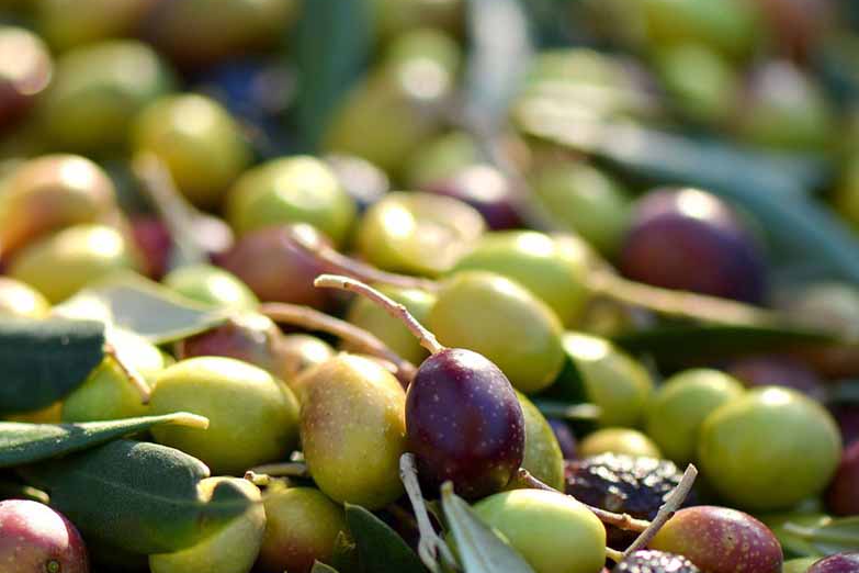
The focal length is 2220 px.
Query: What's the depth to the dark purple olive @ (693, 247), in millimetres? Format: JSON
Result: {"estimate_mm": 312}
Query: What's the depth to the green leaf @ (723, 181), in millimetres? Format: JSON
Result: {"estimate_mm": 342}
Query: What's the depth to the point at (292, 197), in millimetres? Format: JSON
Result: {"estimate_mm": 309}
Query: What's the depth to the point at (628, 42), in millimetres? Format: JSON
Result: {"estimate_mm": 395}
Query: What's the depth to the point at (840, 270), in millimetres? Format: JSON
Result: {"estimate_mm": 328}
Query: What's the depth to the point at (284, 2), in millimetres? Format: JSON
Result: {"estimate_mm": 382}
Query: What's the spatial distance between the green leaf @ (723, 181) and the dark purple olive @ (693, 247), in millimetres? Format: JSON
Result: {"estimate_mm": 33}
